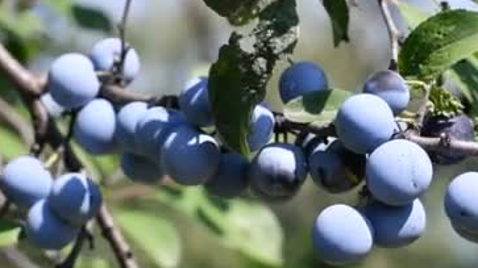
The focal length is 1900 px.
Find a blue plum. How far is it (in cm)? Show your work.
Position in the image: (398, 172)
Edge pixels: (369, 191), (427, 155)
Size in the image = √((427 − 369)² + (191 − 155)²) = 68 px
True size ≈ 1.6 cm
Distance from the camera = focal length × true size ÷ size in the image = 1900 × 1.6 ÷ 68 = 44.7 cm
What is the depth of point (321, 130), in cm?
46.8
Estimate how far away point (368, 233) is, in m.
0.458
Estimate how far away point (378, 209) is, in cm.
46.4
